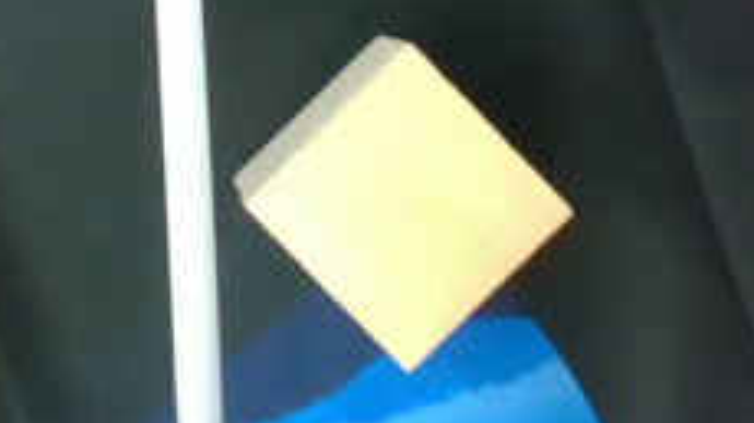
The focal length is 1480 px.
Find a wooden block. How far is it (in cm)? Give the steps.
Location: (395, 191)
Edges: (317, 282), (480, 119)
Size in the image = sqrt((480 - 317)^2 + (282 - 119)^2) = 231 px
Physical size: about 5.7 cm
Depth = focal length * physical size / size in the image = 1480 * 5.7 / 231 = 36.5 cm
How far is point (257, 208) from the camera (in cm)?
36.8
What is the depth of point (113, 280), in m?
0.424
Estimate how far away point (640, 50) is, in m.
0.427
